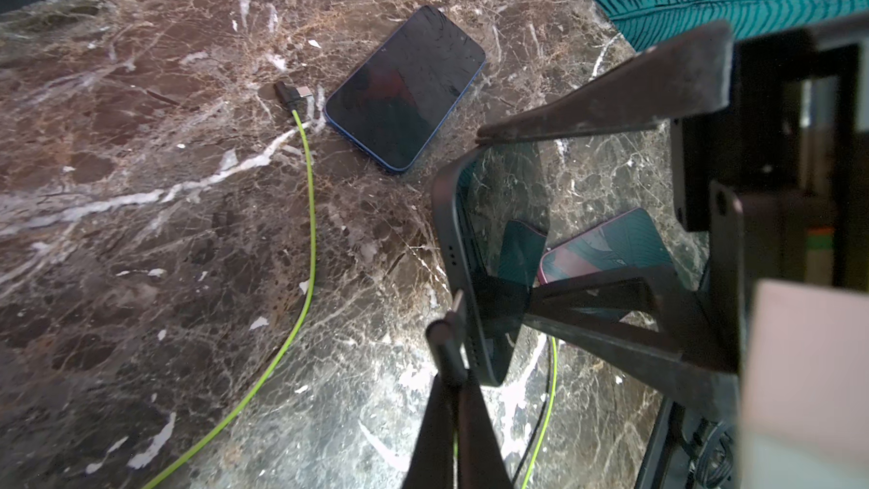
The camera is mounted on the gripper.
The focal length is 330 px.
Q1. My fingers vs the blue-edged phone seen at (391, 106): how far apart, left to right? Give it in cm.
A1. 4.8 left

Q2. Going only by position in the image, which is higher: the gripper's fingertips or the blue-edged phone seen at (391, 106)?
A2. the blue-edged phone seen at (391, 106)

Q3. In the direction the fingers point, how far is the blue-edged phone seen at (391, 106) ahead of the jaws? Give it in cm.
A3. 18.2

